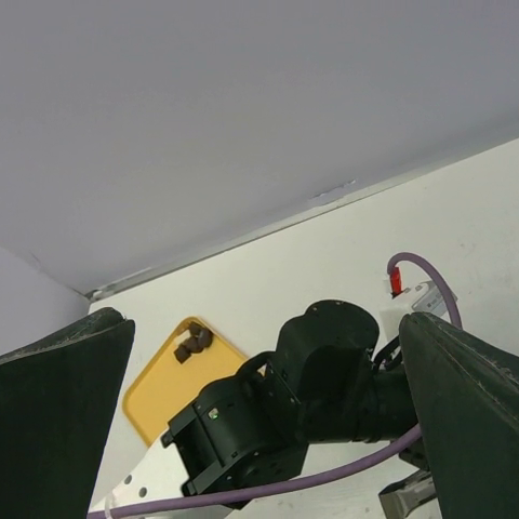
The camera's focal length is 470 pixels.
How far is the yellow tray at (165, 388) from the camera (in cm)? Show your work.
Actual size ≈ 22.8 cm
Opposite edges: (131, 423), (219, 335)
Size in pixels = √((219 − 131)² + (423 − 335)²) = 124 px
Depth = focal length × actual size ÷ size in pixels = 470 × 22.8 ÷ 124 = 86.4 cm
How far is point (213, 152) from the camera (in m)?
0.818
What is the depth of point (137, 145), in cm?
79.7
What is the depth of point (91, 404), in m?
0.118
